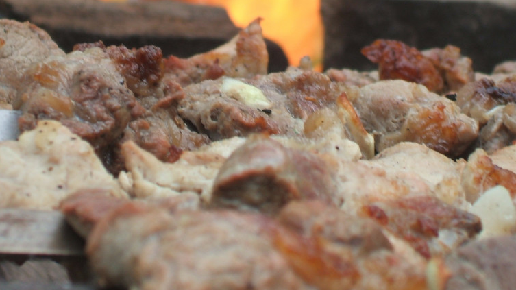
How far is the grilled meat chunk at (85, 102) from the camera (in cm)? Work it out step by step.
Edges: (16, 106), (139, 105)
Actual span: about 4.3 cm
Span in pixels = sqrt((139 - 16)^2 + (106 - 105)^2) = 123 px
Focal length: about 1620 px
Distance = focal length * actual span / span in pixels = 1620 * 4.3 / 123 = 56.6 cm
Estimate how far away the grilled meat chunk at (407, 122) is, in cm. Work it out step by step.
Edges: (356, 110), (476, 121)
Actual span: about 4.5 cm
Span in pixels = sqrt((476 - 356)^2 + (121 - 110)^2) = 121 px
Distance = focal length * actual span / span in pixels = 1620 * 4.5 / 121 = 60.2 cm
